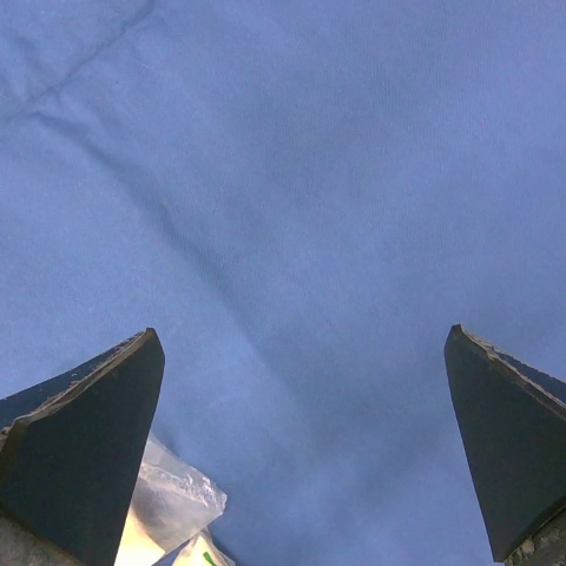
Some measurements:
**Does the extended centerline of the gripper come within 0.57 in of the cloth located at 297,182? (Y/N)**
N

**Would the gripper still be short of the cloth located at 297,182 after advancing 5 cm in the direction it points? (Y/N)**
Y

